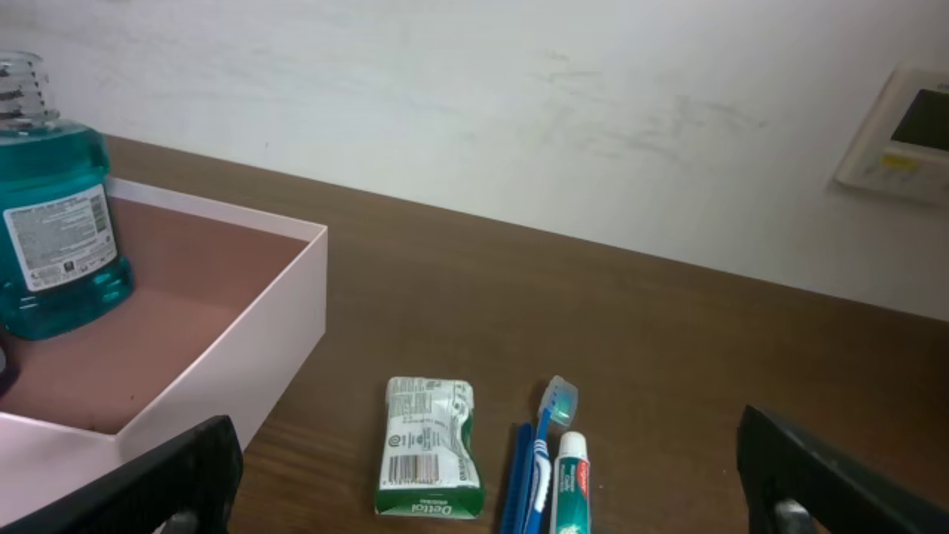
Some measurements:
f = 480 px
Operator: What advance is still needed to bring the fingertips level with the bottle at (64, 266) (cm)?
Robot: The bottle at (64, 266): 20.7 cm.
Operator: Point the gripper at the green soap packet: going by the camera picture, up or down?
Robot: Move down in the image.
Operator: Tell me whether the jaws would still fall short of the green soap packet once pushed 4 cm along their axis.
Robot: Yes.
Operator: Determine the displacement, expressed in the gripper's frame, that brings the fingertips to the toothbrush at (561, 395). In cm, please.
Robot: It's 6.4 cm to the right, 15.6 cm down and 20.3 cm forward in the gripper's frame.
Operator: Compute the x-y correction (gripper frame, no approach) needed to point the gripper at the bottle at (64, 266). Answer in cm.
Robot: Aligning the claw with the bottle at (64, 266) in the end effector's frame takes 26.5 cm to the left and 5.8 cm down.
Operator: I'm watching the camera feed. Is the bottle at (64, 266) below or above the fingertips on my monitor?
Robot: In the frame, the bottle at (64, 266) is above the fingertips.
